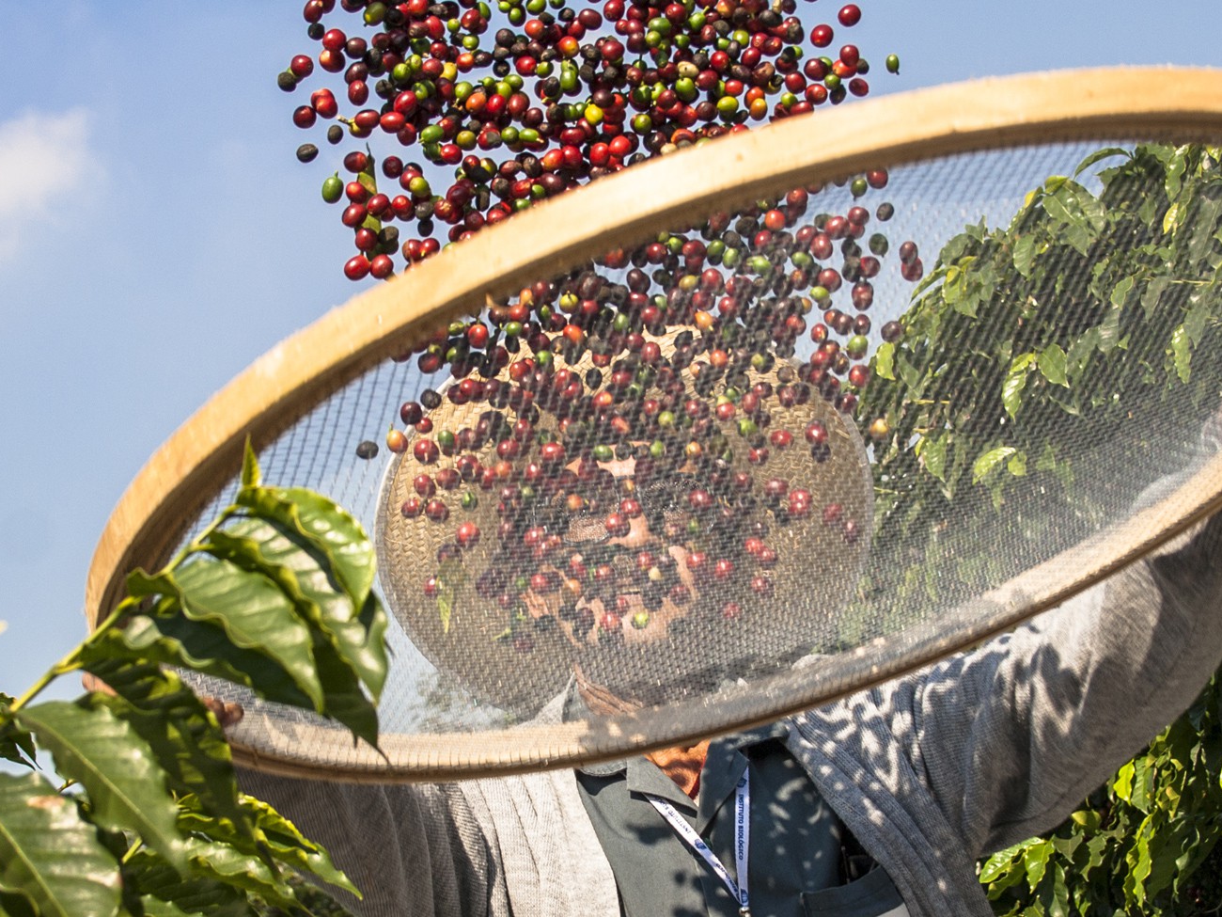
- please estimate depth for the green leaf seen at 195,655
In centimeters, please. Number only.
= 106.6
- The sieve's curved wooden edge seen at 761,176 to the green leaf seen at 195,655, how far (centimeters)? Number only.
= 35.0
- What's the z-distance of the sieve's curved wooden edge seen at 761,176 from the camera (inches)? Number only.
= 45.8
